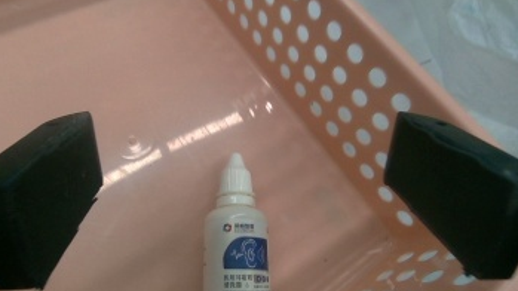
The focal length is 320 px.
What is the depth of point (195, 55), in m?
0.219
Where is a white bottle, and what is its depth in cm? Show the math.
Pixel: (236, 281)
Opposite edges: (205, 239), (266, 239)
Size in the image = 266 - 205 = 61 px
Actual size ≈ 2.8 cm
Distance from the camera = focal length × actual size / size in the image = 320 × 2.8 / 61 = 14.7 cm
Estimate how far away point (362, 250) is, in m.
0.178
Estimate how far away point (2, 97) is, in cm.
19.3
